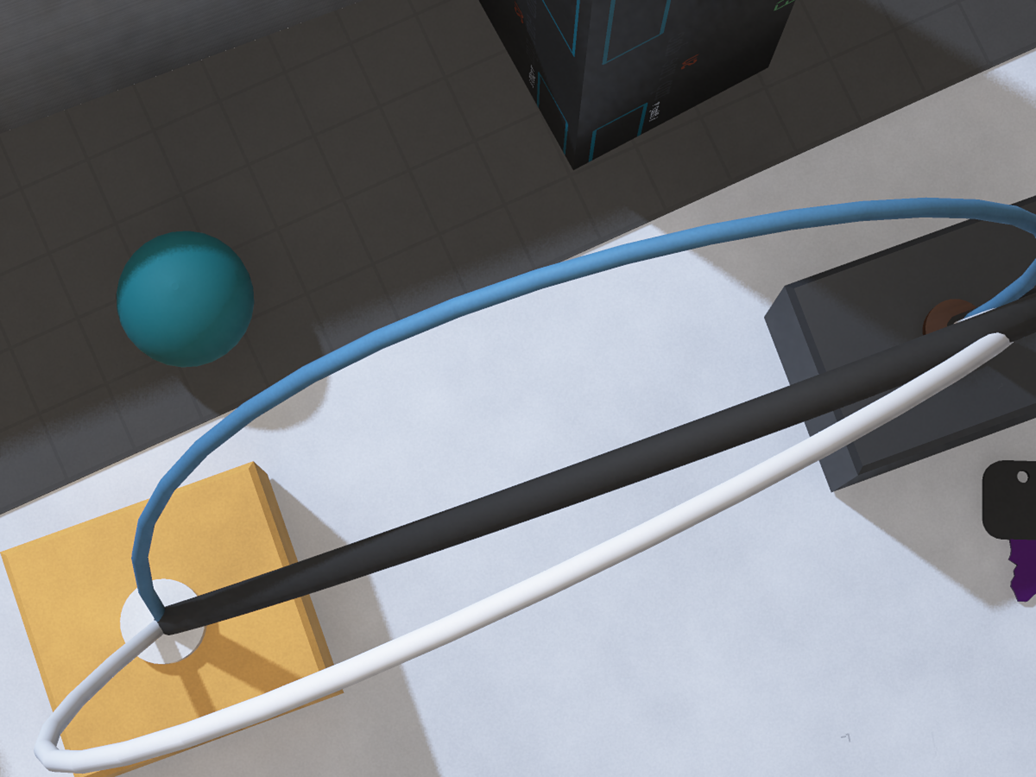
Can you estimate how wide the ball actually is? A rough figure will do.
Somewhere near 4 cm.
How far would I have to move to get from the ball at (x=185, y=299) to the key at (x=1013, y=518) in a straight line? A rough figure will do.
Around 27 cm, point to point.
